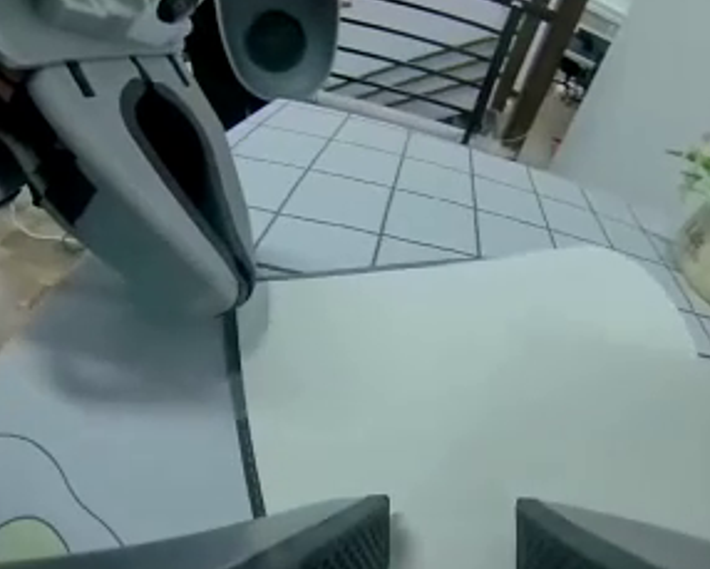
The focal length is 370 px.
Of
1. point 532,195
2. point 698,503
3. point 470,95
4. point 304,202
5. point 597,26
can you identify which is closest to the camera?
point 698,503

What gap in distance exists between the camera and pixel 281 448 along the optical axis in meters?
0.140

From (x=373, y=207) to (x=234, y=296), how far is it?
151 mm

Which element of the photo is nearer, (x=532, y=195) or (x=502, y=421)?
(x=502, y=421)

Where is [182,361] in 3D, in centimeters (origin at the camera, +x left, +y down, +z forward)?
(7.7, 3.3, 16.4)

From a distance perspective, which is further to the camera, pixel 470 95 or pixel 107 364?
pixel 470 95

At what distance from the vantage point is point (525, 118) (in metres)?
2.273

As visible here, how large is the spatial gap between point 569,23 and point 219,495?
262.6cm

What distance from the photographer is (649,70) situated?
26.17 inches

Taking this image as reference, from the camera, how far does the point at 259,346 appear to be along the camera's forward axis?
0.173 metres

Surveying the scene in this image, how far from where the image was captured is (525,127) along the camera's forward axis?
231.0 centimetres

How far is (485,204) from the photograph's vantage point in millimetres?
302

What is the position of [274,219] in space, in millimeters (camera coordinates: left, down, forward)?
(52, -41, 245)

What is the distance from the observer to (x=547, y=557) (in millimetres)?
73

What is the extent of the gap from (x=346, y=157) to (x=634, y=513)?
0.325 meters

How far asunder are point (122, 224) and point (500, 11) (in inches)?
100.50

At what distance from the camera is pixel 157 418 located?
0.143m

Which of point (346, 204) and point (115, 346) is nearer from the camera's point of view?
point (115, 346)

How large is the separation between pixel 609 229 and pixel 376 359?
0.959ft

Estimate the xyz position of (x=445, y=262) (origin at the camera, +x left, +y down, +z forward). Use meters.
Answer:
(-0.058, -0.015, 0.237)

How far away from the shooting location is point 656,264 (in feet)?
0.930

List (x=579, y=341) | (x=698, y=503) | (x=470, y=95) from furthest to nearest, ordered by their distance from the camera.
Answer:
(x=470, y=95), (x=579, y=341), (x=698, y=503)

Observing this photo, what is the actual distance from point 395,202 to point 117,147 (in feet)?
0.657
